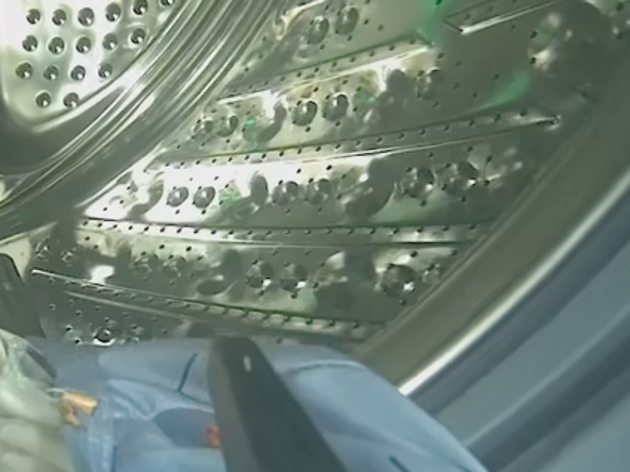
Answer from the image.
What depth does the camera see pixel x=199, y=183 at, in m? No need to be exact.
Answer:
Approx. 0.40 metres
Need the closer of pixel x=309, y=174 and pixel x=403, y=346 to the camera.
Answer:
Pixel x=403, y=346
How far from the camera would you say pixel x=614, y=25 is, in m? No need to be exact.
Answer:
Approx. 0.29 metres
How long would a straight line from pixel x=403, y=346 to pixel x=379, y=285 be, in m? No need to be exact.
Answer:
Approx. 0.13 metres
